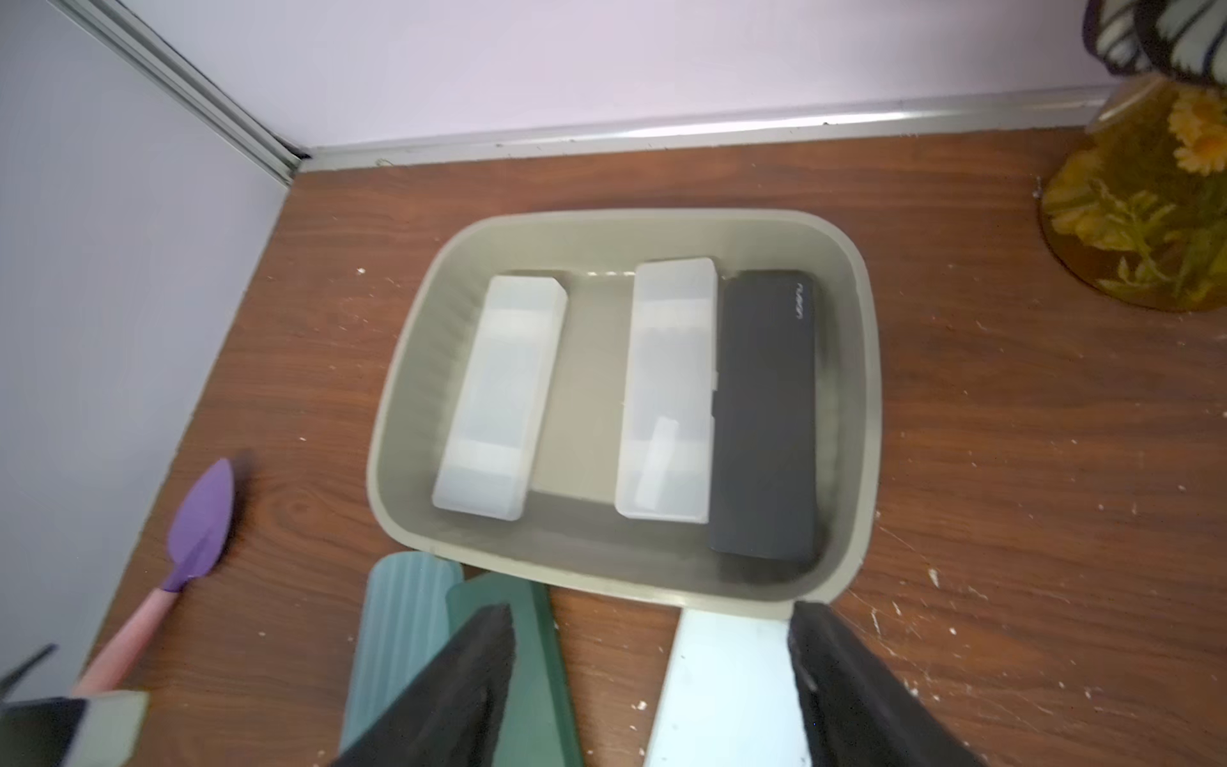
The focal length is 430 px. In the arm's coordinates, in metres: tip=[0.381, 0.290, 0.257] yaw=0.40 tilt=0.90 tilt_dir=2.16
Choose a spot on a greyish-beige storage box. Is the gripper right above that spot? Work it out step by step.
Greyish-beige storage box: pixel (397, 426)
Spot straight below the gripper: (697, 606)
Error right in the image ≈ -0.237 m
Error up in the image ≈ 0.120 m
Image right, in the arm's axes = (cos(yaw), sin(yaw)) = (cos(0.40), sin(0.40)) = (0.921, 0.389)
Image up, in the arm's axes = (-sin(yaw), cos(yaw)) = (-0.389, 0.921)
Move = error right × image right + error up × image up = -0.237 × (0.921, 0.389) + 0.120 × (-0.389, 0.921) = (-0.265, 0.018) m
New position = tip + move = (0.381, 0.290) + (-0.265, 0.018) = (0.116, 0.308) m
Length of the move = √((-0.265)² + 0.018²) = 0.266 m
Lined up (within 0.02 m)? 0.266 ≥ 0.02, so no
